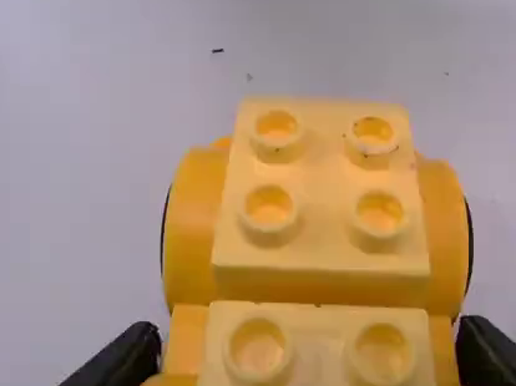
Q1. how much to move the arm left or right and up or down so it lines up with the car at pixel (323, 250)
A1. Right 0.1 cm, then up 3.0 cm

